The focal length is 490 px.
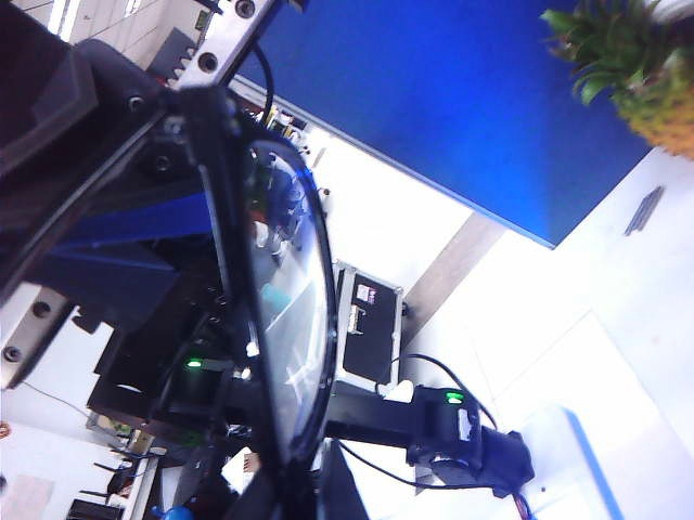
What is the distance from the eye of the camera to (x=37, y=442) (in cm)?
256.7

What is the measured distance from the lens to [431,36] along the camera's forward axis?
49.2cm

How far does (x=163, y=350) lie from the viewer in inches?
15.51

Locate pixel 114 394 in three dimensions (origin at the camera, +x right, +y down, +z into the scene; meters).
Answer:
(-0.216, 0.124, 0.448)

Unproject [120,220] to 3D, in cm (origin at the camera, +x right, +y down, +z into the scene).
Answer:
(-5.8, -1.0, 12.4)

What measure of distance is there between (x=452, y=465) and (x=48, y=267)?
426mm

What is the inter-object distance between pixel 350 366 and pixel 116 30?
3.947 m

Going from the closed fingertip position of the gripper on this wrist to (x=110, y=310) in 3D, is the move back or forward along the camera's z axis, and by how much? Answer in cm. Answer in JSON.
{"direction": "forward", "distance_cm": 5.4}

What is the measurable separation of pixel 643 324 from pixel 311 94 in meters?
0.406

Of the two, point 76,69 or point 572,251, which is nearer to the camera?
point 76,69

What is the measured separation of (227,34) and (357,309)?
2.268m

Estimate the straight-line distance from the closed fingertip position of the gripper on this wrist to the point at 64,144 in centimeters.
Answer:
9.9

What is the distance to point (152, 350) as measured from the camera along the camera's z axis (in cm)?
39.6

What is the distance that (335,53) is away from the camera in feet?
1.637

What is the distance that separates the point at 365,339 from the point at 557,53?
1898 mm

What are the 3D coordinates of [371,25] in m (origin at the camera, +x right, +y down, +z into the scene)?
(0.018, -0.228, 0.485)

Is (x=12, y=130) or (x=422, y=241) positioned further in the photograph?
(x=422, y=241)

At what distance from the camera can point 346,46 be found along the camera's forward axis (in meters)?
0.495

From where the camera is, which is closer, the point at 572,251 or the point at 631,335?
the point at 631,335

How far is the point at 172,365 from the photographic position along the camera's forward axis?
1.342 feet

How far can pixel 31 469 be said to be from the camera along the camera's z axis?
8.139 feet

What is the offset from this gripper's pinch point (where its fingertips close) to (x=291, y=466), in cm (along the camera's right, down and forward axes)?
(-0.2, -0.1, -1.0)

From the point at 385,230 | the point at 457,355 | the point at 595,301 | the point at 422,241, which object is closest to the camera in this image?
the point at 595,301

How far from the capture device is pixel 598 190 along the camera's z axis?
1.965 feet

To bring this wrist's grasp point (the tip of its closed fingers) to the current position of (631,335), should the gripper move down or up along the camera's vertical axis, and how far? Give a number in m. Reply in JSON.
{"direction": "down", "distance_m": 0.039}

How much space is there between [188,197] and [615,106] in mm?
540

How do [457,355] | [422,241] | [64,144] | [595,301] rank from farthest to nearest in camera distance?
[422,241]
[457,355]
[595,301]
[64,144]
